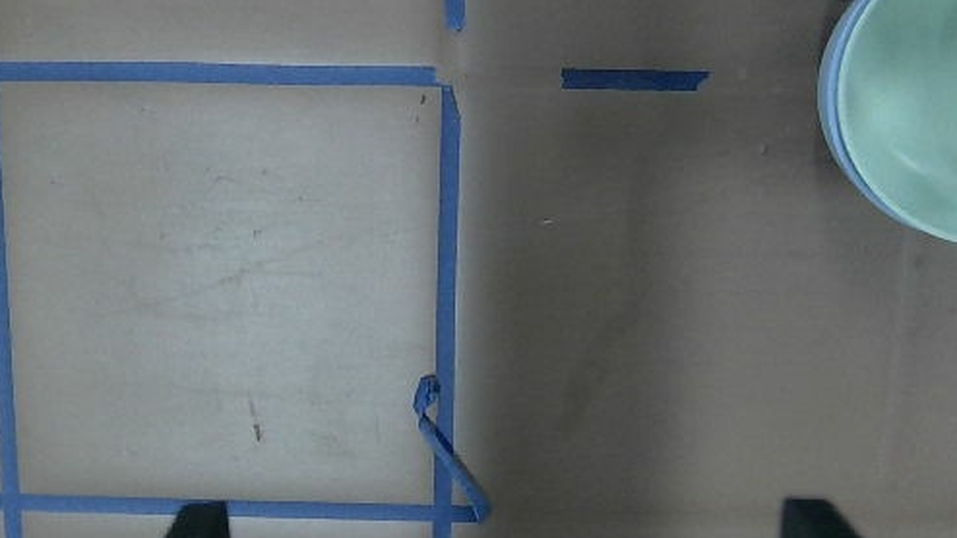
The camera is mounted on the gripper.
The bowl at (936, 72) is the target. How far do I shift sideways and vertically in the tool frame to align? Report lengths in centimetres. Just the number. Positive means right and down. +23.3, -8.4
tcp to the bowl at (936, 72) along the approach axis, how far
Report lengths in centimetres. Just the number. 29.2
